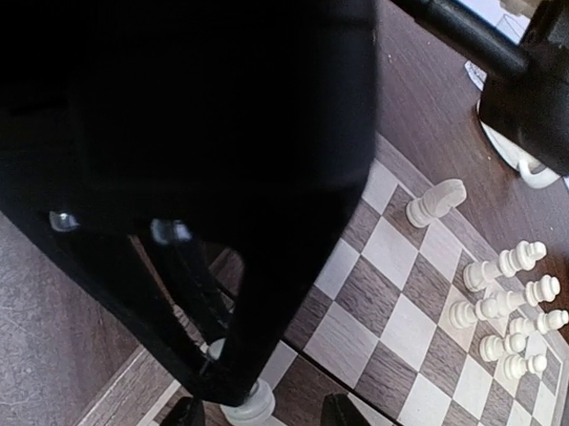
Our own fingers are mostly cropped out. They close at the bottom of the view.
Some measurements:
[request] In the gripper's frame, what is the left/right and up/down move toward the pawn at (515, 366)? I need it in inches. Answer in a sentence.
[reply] Move the gripper 6.3 inches right and 2.5 inches down.
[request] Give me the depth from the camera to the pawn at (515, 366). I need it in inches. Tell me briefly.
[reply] About 6.7 inches from the camera.
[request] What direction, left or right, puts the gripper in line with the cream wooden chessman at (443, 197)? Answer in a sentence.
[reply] Pretty sure it's right.
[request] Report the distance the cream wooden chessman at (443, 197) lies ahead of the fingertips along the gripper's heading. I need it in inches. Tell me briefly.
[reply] 3.9 inches from the fingertips.
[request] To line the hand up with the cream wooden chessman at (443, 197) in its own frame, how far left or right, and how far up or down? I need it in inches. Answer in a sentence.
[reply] Shift 3.7 inches right and 1.2 inches up.
